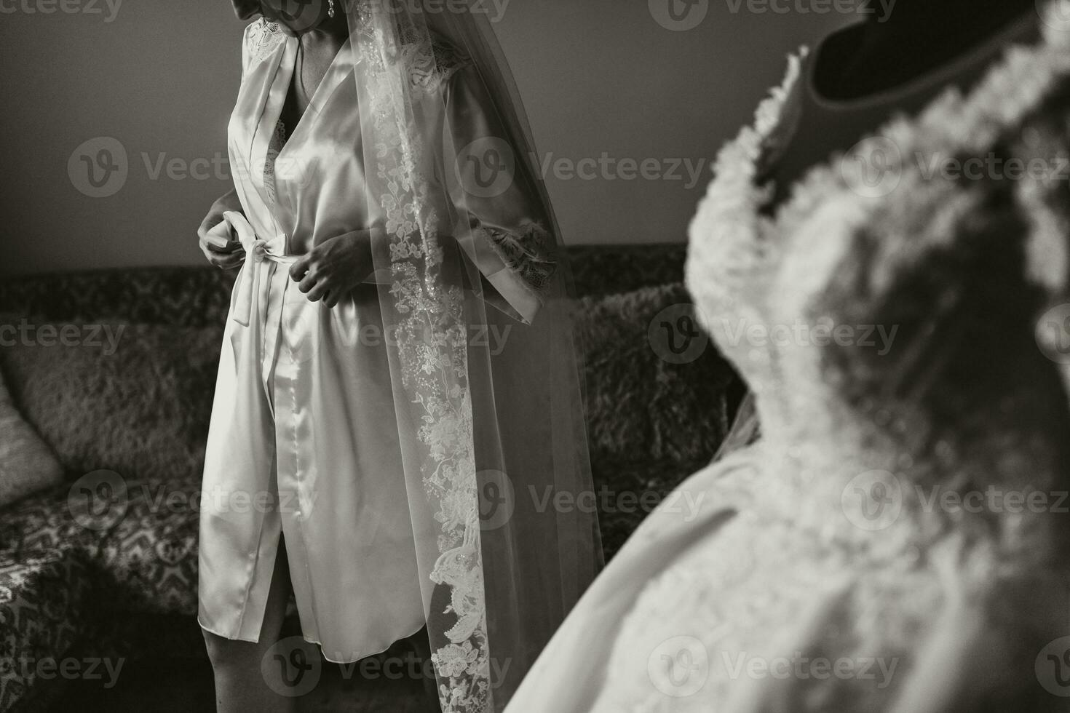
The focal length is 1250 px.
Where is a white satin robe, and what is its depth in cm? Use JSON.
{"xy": [314, 384], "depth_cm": 180.2}
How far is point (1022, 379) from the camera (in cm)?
110.7
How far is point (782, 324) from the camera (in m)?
1.154
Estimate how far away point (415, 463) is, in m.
1.782
